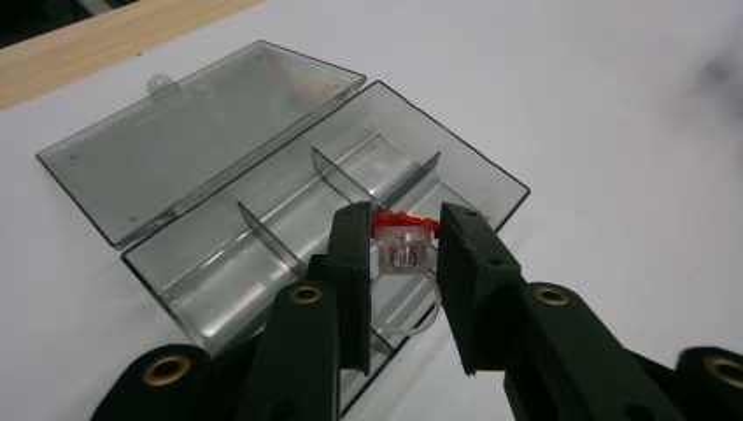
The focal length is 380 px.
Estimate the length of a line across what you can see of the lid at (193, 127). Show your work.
Physical size ≈ 18.2 cm
Opposite edges: (79, 205), (302, 55)
Size in the image = sqrt((302 - 79)^2 + (205 - 55)^2) = 269 px
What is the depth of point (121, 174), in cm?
22.4
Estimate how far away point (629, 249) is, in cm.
26.6
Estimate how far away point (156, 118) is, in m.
0.260
